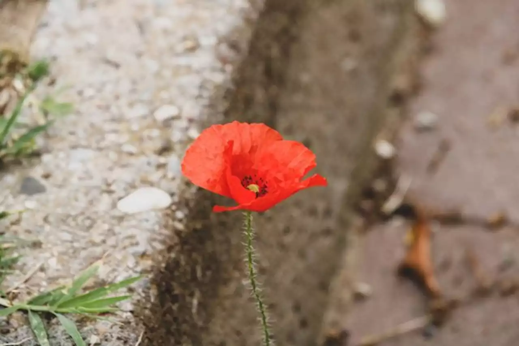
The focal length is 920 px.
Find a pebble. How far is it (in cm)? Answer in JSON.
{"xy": [144, 200], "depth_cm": 45.2}
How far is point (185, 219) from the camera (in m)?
0.458
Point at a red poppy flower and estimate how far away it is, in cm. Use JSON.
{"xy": [249, 165], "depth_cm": 37.9}
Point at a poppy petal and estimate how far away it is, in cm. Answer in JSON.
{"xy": [275, 197], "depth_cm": 35.0}
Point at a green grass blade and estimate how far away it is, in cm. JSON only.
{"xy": [98, 293], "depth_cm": 41.1}
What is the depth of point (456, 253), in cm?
67.0
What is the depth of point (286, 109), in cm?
59.9
